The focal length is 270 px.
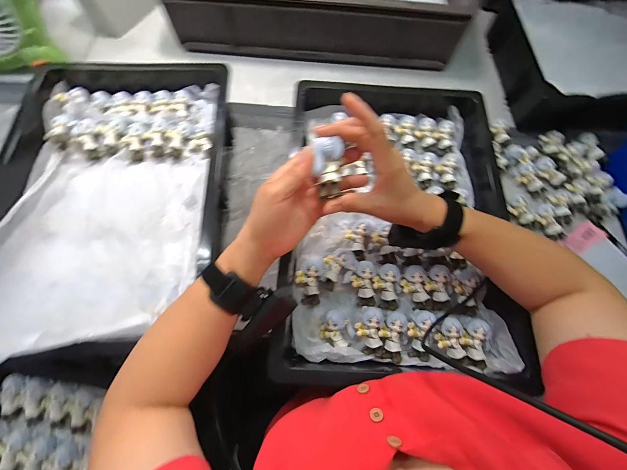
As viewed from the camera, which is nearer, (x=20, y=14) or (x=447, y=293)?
(x=447, y=293)

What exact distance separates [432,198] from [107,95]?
52.7 cm

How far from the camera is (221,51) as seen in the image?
0.562 m

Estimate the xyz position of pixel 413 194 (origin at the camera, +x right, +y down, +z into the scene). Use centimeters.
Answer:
(10.8, -4.4, 29.6)

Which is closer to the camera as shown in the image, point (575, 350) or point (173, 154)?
point (575, 350)

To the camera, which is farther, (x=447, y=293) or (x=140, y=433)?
(x=447, y=293)

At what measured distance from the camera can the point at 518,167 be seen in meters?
0.447

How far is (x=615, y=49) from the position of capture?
0.473m

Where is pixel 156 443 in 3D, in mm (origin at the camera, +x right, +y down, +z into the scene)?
(-126, 167, 219)

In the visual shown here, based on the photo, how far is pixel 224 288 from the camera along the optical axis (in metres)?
0.259

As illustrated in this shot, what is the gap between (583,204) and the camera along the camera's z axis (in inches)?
15.94

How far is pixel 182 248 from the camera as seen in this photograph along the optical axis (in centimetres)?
38.8

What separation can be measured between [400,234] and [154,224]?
1.119ft

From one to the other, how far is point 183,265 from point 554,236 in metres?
0.540

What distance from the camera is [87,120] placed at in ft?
1.393

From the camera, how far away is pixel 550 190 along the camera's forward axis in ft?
1.386

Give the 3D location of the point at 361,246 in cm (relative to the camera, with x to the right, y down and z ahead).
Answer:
(6.9, 1.6, 39.3)

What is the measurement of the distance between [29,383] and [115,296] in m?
0.209

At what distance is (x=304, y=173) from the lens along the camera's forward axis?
25.8 centimetres

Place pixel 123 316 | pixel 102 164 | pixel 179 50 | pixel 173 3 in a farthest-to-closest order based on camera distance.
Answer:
pixel 179 50, pixel 173 3, pixel 102 164, pixel 123 316

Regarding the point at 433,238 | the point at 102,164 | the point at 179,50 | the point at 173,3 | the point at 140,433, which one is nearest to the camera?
the point at 140,433

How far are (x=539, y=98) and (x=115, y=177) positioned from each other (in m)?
0.650

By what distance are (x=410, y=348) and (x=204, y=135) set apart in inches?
17.29
